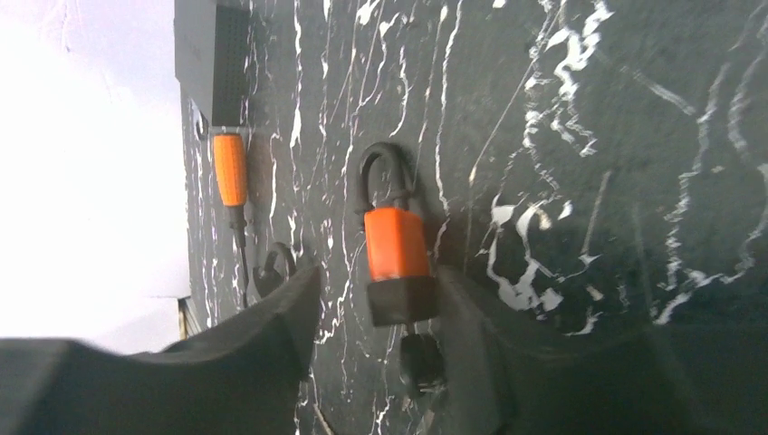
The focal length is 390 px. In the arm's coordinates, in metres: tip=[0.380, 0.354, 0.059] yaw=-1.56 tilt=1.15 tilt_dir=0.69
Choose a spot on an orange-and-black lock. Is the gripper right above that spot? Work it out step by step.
Orange-and-black lock: pixel (404, 285)
Where the gripper would land: (379, 265)
Offset right in the picture ≈ 0.012 m
Offset up in the picture ≈ -0.006 m
Picture right, in the arm's axes = (cos(yaw), sin(yaw)) = (cos(-1.56), sin(-1.56)) = (0.011, -1.000)
Picture up, in the arm's axes = (-sin(yaw), cos(yaw)) = (1.000, 0.011)
Move = offset right · picture right + offset up · picture up = 0.012 · (0.011, -1.000) + (-0.006) · (1.000, 0.011) = (-0.006, -0.012) m
Target = tip + move = (0.380, 0.354) + (-0.006, -0.012) = (0.374, 0.342) m
Distance to move = √((-0.006)² + (-0.012)²) = 0.013 m
Lined up (within 0.02 m)? 0.013 < 0.02, so yes
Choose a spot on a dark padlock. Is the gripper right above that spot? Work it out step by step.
Dark padlock: pixel (267, 278)
Where the gripper would land: (379, 265)
Offset right in the picture ≈ -0.171 m
Offset up in the picture ≈ -0.038 m
Picture right, in the arm's axes = (cos(yaw), sin(yaw)) = (cos(-1.56), sin(-1.56)) = (0.011, -1.000)
Picture up, in the arm's axes = (-sin(yaw), cos(yaw)) = (1.000, 0.011)
Move = offset right · picture right + offset up · picture up = -0.171 · (0.011, -1.000) + (-0.038) · (1.000, 0.011) = (-0.040, 0.171) m
Target = tip + move = (0.380, 0.354) + (-0.040, 0.171) = (0.340, 0.525) m
Distance to move = √((-0.040)² + 0.171²) = 0.176 m
Lined up (within 0.02 m)? 0.176 ≥ 0.02, so no
